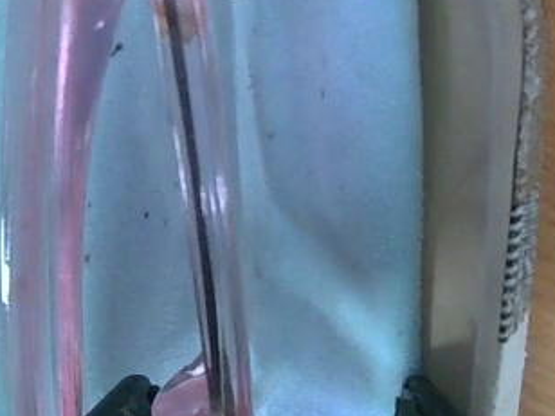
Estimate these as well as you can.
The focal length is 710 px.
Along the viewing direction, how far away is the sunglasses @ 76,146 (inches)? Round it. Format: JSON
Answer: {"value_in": 4}
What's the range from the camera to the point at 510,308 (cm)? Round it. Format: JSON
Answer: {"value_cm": 9}
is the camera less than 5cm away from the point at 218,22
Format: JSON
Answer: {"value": false}
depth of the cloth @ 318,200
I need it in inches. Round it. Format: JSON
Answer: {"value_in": 4}
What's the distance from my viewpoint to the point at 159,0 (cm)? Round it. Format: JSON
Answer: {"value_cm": 9}
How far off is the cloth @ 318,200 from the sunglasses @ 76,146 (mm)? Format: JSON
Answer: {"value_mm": 36}
